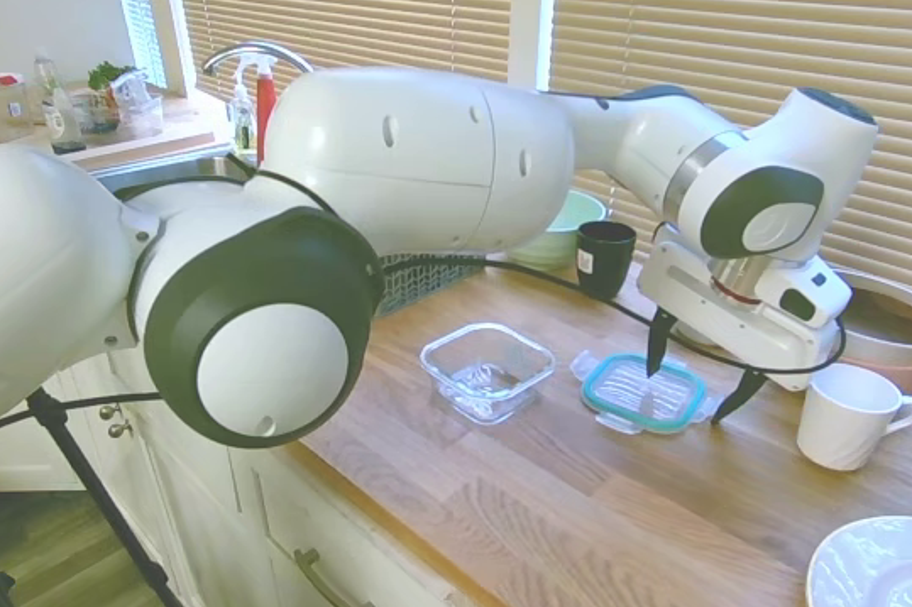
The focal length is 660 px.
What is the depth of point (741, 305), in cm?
63.5
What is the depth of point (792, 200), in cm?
48.9
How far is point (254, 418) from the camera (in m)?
0.297
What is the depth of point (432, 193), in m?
0.349
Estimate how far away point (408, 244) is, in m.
0.374
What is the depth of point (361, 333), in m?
0.320
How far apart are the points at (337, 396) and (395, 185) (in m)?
0.111
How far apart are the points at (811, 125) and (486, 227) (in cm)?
29.6
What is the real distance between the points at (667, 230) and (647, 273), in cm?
4.9
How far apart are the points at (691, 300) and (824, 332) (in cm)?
12.8
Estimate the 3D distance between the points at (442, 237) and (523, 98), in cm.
9.4
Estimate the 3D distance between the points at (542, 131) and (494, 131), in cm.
3.4
